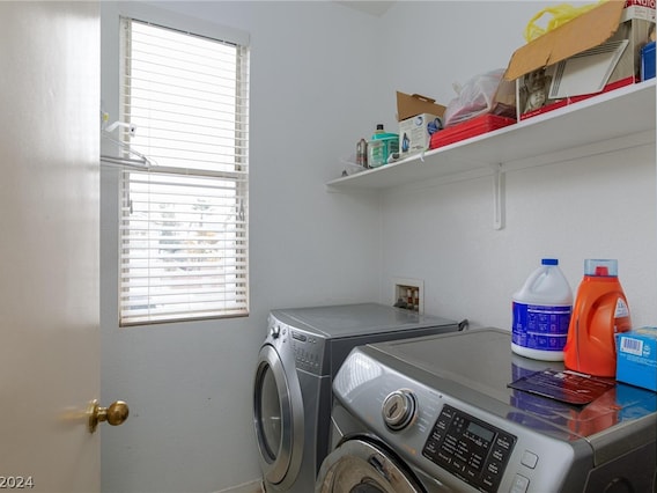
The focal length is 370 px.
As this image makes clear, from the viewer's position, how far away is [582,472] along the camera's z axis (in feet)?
1.99

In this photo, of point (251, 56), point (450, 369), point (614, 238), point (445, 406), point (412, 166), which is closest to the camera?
point (445, 406)

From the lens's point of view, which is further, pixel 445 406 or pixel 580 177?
pixel 580 177

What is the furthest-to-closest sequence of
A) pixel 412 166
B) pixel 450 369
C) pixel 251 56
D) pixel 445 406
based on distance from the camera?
pixel 251 56, pixel 412 166, pixel 450 369, pixel 445 406

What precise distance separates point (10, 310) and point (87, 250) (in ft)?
1.30

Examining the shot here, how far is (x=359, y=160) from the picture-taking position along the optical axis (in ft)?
6.78

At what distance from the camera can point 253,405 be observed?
198cm

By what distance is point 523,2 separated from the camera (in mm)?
1502

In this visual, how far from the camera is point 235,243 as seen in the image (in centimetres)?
204

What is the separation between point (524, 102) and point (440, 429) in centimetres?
98

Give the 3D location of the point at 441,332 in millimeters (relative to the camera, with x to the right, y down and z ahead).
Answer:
(497, 380, 1610)

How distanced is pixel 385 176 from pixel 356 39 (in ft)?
3.46

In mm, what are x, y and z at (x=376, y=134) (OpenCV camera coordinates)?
(245, -567, 1863)

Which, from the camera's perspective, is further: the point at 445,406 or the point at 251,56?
the point at 251,56

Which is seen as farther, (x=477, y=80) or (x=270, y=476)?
(x=270, y=476)

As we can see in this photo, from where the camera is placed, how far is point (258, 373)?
1877mm

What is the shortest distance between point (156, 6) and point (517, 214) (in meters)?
1.98

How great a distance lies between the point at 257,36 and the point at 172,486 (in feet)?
7.97

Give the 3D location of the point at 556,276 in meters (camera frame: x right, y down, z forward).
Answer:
(0.72, 0.09, 1.15)

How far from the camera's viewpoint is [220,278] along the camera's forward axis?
1996 millimetres

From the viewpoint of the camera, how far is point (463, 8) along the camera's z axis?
5.89ft

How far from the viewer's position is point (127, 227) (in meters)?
1.80

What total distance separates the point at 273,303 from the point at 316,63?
4.82 ft
